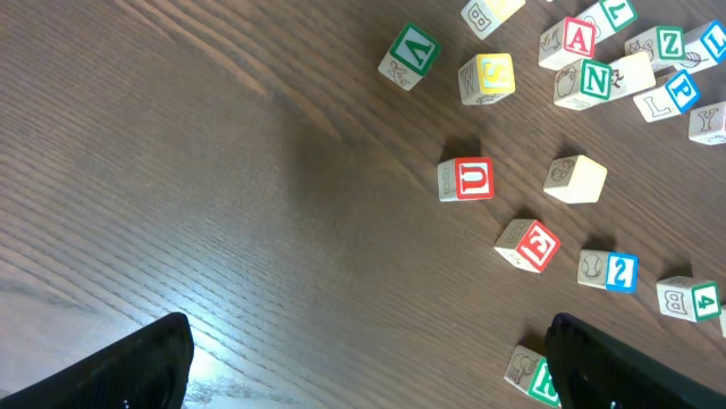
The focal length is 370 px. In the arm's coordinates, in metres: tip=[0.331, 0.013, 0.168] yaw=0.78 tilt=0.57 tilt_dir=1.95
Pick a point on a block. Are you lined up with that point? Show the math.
Block: pixel (412, 55)
Where the gripper would land: (303, 266)
Gap right in the image ~ 0.070 m
Gap up in the image ~ 0.152 m
Image right, in the arm's axes = (cos(yaw), sin(yaw)) = (cos(0.78), sin(0.78)) = (0.711, 0.703)
Image up, in the arm's axes = (-sin(yaw), cos(yaw)) = (-0.703, 0.711)
Move = gap right * image right + gap up * image up = 0.070 * (0.711, 0.703) + 0.152 * (-0.703, 0.711) = (-0.057, 0.157) m
Goal = tip + move = (0.331, 0.013) + (-0.057, 0.157) = (0.274, 0.170) m
Distance to move = sqrt((-0.057)**2 + 0.157**2) = 0.167 m
Lined up (within 0.02 m)? 0.167 >= 0.02, so no
